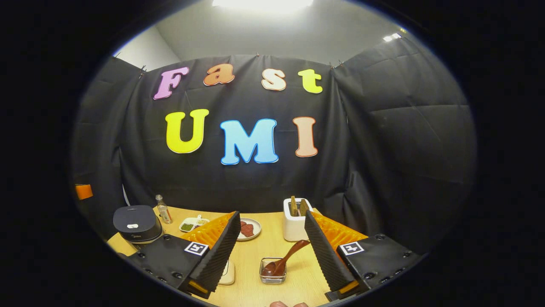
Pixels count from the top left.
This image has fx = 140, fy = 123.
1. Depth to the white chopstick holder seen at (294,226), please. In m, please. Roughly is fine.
0.48
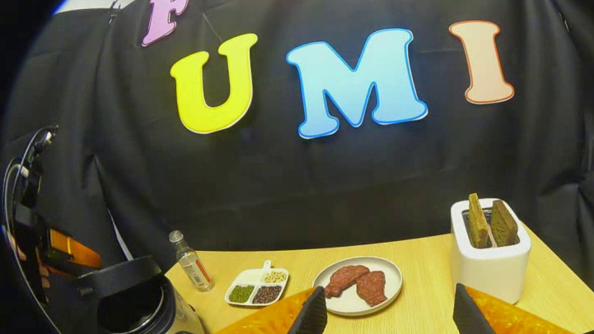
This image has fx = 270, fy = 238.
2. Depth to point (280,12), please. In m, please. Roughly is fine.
0.69
